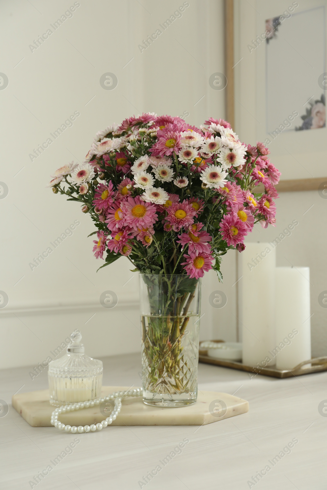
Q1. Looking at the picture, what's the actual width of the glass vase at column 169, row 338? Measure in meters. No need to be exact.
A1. 0.1 meters

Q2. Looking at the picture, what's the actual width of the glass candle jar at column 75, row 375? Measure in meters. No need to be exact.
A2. 0.1 meters

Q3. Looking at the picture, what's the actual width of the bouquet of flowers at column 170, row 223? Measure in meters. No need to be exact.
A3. 0.4 meters

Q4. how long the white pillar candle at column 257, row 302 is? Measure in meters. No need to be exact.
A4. 0.3 meters

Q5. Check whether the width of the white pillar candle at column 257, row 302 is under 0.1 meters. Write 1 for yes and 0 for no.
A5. 1

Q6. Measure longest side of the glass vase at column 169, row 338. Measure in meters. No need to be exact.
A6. 0.2 meters

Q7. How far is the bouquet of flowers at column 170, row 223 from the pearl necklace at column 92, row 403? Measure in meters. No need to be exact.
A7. 0.3 meters

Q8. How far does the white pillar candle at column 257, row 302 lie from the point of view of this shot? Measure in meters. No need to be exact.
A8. 1.7 meters

